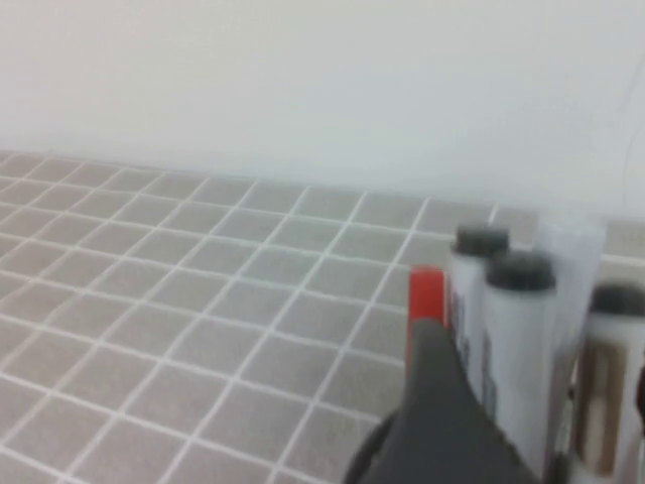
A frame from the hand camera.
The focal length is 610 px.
> Identify the one closer to the camera: the point at <431, 409> or the point at <587, 350>.
The point at <431, 409>.
> What's the depth to the point at <543, 290>? A rough figure will do.
About 0.14 metres.
> What's the depth to the point at <577, 111>? A rough figure will do.
About 0.39 metres.
> What's the distance from my viewpoint to the point at <101, 30>? A rough figure will do.
About 0.53 metres.
> Kindly provide the distance between the point at <101, 30> and the point at <431, 409>. A rough figure will do.
About 0.54 metres.
> How far is the point at <608, 349> from me, looking through this camera? A rough figure will do.
About 0.15 metres.
> Distance, the point at <543, 290> to the point at <274, 405>? A rough figure will do.
About 0.21 metres.
